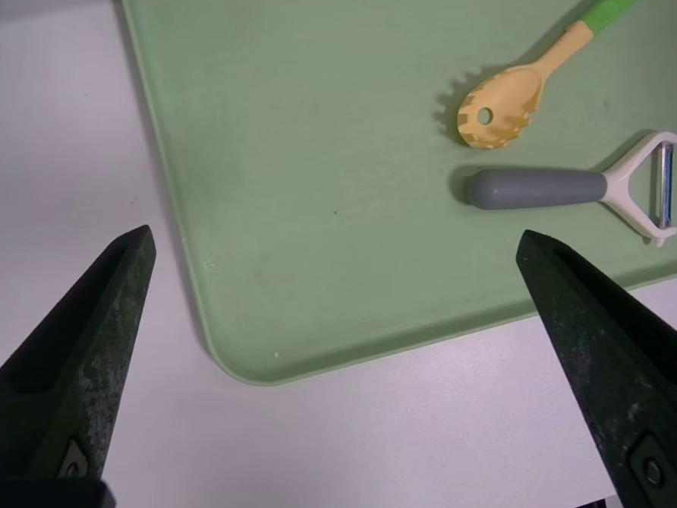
Am I right that the spoon near column 517, row 104 is closer to the camera than the spot at column 23, row 330, or not? Yes or no?

No.

Am I right that the spot at column 658, row 473 is closer to the camera than the spot at column 2, row 320, or not? Yes or no?

Yes.

Am I right that the spot at column 428, row 288 is closer to the camera than the spot at column 63, row 106, or not? Yes or no?

No.

Along the viewing direction, how far away is the spot at column 269, row 52 in cm? Digits only.

27.4

Work out how far the spot at column 321, row 332 is from the camera's viewpoint. In cm, please. Digits only.

29.1

what is distance between the spoon near column 517, row 104 and the spot at column 428, row 288
In cm, please. Digits only.

12.0

What's the length of the vector from the spot at column 658, row 473 to the spot at column 2, row 320 in cm? Digits only.

29.1

The spot at column 23, row 330 to the spot at column 63, row 106, how far in cm? Digits only.

12.5

